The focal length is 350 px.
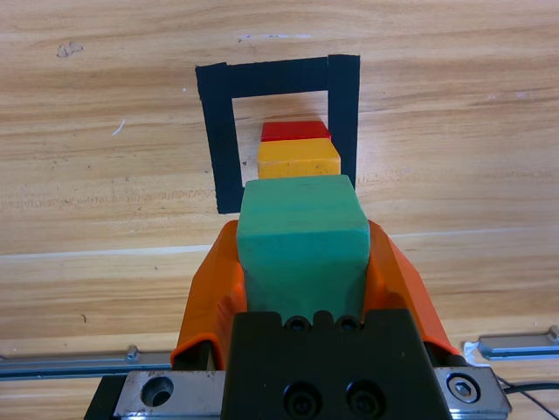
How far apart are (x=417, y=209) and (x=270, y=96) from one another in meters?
0.136

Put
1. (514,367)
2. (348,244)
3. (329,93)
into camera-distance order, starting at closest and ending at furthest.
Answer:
(348,244), (329,93), (514,367)

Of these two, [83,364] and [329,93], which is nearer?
[329,93]

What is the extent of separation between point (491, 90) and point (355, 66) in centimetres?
9.0

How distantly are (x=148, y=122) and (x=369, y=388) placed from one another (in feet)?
0.705

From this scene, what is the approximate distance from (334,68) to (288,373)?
192 millimetres

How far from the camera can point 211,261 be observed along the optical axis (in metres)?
0.120

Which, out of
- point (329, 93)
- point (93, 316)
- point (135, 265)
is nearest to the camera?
point (329, 93)

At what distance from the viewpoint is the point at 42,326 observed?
1.026 ft

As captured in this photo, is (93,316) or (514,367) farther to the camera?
(514,367)

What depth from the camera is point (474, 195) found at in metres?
0.252

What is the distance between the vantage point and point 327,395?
0.066 metres

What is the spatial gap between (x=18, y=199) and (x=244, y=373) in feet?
0.879

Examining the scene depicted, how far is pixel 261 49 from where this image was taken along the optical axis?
209 millimetres

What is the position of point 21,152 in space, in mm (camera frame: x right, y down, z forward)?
(-181, -42, 240)

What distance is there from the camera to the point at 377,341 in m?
0.077

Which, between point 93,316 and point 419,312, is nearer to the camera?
point 419,312

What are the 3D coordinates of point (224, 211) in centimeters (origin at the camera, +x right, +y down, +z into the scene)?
(-4.0, -0.1, 25.9)

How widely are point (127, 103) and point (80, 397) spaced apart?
1.036 feet

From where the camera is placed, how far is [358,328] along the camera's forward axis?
82 millimetres

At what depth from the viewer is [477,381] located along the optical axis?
78mm

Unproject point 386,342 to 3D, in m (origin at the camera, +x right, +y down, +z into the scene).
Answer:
(0.024, 0.029, 0.077)

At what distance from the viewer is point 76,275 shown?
28.6 cm
